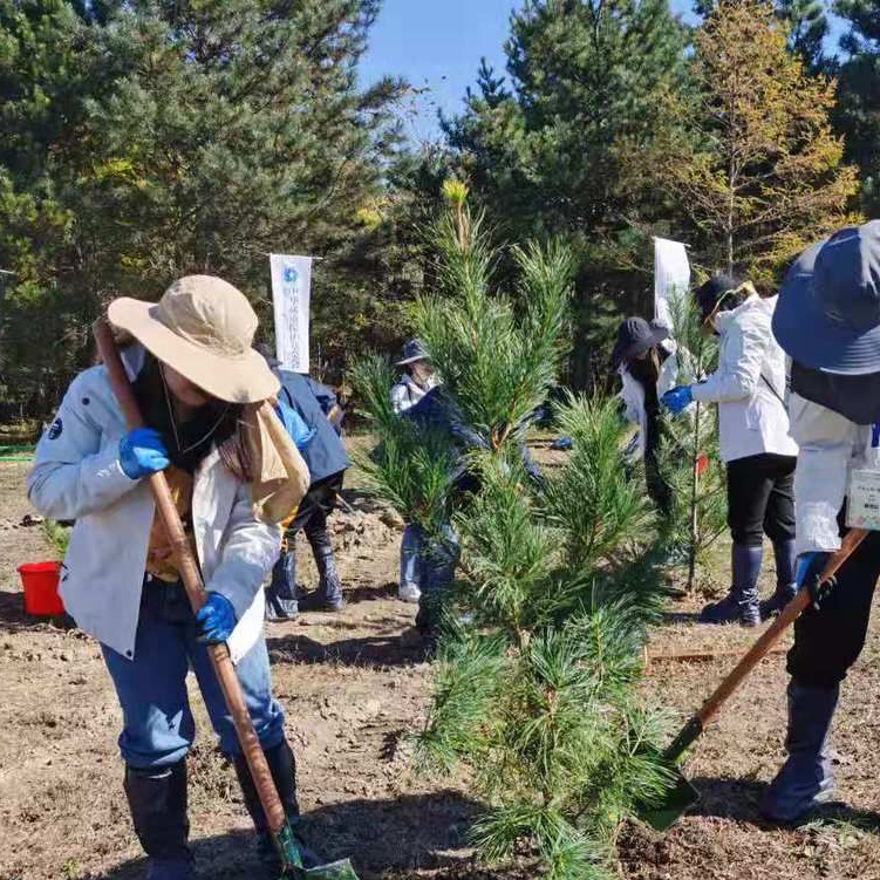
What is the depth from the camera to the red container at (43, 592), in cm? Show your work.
Edge pixels: (41, 561), (41, 618)
Actual size across the line of sight ≈ 33.9 cm
Size in pixels = 618 - 561 = 57 px
Focal length ≈ 1040 px
Depth = focal length · actual size / size in pixels = 1040 · 33.9 / 57 = 618.5 cm
